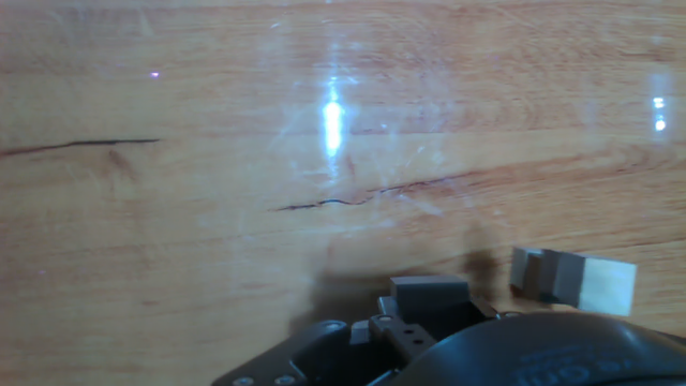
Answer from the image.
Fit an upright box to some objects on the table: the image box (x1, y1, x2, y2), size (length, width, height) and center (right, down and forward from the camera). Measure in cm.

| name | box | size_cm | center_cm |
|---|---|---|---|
| silver and white block | [510, 248, 637, 316] | [3.9, 3.1, 11.8] | [14.7, 5.6, 33.1] |

